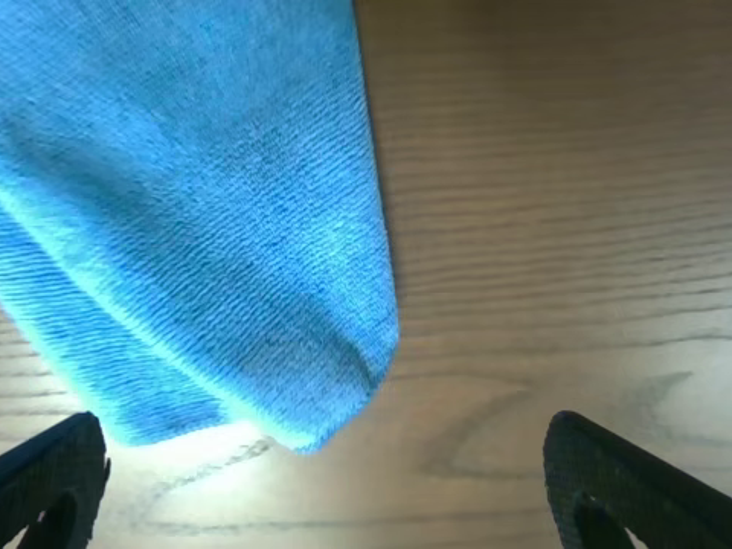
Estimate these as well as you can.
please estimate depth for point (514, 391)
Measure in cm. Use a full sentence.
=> The range from the camera to point (514, 391) is 22.4 centimeters.
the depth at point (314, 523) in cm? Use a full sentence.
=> The camera is separated from point (314, 523) by 22.9 centimeters.
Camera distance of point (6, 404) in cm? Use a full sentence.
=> The z-distance from the camera to point (6, 404) is 18.0 centimeters.
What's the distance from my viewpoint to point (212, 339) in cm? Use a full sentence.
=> The camera sees point (212, 339) at a depth of 15.0 centimeters.
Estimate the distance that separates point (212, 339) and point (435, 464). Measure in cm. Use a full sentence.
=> Between point (212, 339) and point (435, 464), the distance is 13.0 centimeters.
